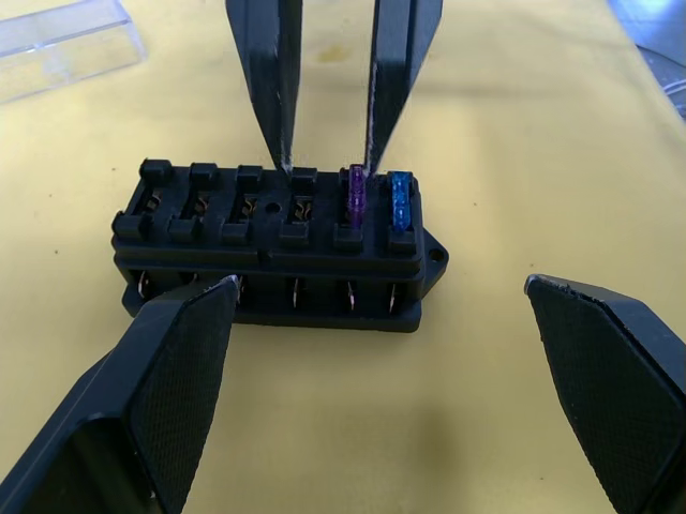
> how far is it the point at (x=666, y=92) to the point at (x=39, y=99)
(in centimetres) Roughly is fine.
approximately 31 cm
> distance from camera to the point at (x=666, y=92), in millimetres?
approximately 208 mm
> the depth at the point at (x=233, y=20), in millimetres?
approximately 108 mm
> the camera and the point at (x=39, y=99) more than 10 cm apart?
yes
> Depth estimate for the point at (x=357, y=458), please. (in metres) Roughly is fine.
approximately 0.11 m
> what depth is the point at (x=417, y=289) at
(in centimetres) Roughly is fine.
approximately 12 cm
